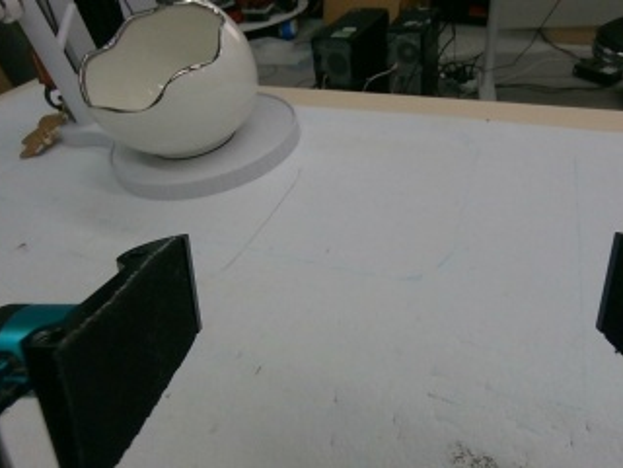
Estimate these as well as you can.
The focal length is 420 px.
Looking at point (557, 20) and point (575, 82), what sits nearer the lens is point (557, 20).
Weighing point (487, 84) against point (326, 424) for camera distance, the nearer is point (326, 424).
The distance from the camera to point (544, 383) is 7.2 inches.
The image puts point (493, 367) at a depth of 7.6 inches.
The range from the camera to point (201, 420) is 7.9 inches.
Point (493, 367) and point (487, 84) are 68.4 inches apart.
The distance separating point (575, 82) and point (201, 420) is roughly 82.7 inches.
